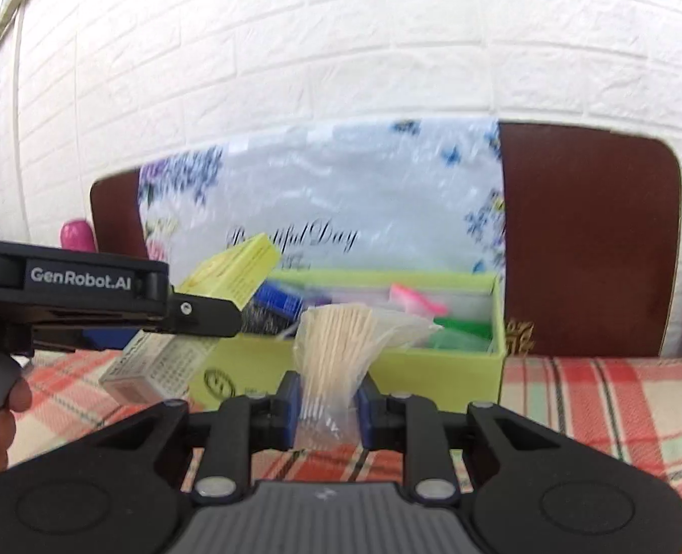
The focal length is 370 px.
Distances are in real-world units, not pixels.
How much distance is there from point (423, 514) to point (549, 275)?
361 millimetres

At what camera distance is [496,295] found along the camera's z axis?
0.31 meters

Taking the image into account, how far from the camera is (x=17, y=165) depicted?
2.179 ft

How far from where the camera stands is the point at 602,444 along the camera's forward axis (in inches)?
8.64

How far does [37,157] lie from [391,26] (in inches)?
32.00

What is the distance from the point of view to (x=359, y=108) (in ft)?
1.27

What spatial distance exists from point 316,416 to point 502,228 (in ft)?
0.99

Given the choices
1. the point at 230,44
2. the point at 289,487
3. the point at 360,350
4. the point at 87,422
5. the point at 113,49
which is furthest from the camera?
the point at 113,49

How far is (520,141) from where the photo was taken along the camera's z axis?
1.054 feet

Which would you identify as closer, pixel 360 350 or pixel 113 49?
pixel 360 350

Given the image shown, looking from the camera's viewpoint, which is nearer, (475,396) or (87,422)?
(475,396)

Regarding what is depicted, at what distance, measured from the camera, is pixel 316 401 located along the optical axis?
12.4 cm

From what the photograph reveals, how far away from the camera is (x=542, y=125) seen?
0.31 meters

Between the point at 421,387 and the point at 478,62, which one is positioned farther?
the point at 478,62

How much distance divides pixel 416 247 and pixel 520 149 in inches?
5.89

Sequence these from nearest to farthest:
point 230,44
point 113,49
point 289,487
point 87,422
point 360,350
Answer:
point 289,487 → point 360,350 → point 87,422 → point 230,44 → point 113,49

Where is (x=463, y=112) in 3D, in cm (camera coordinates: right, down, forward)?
(13.0, -17.3, 35.1)

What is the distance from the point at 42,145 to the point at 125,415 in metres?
0.70

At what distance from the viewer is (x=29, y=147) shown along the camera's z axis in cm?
63.0

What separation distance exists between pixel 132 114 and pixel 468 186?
0.51 meters

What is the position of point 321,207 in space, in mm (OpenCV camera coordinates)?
(-21, -77, 410)

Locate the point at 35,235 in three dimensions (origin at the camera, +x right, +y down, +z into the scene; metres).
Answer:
(-0.761, -0.111, 0.702)

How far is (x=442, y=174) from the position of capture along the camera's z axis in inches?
13.99
